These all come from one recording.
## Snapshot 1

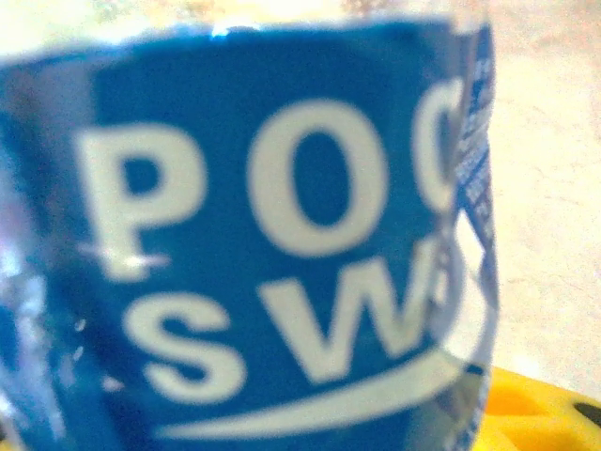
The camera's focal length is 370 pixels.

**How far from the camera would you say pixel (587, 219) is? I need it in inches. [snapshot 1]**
roughly 6.0 inches

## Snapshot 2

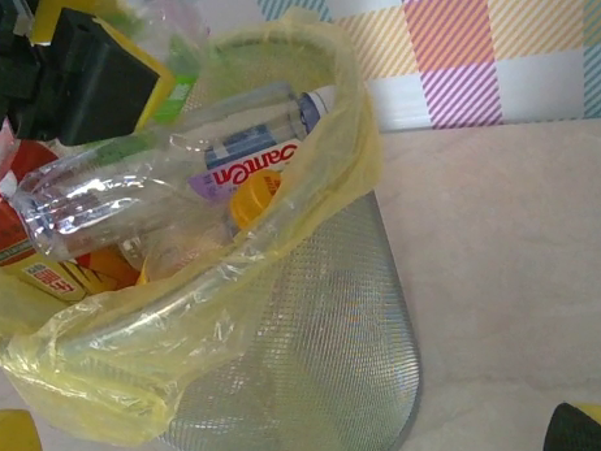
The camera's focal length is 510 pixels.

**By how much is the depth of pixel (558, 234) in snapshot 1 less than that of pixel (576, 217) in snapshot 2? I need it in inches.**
13.4 inches

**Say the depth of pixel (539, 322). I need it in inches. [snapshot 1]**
roughly 6.4 inches

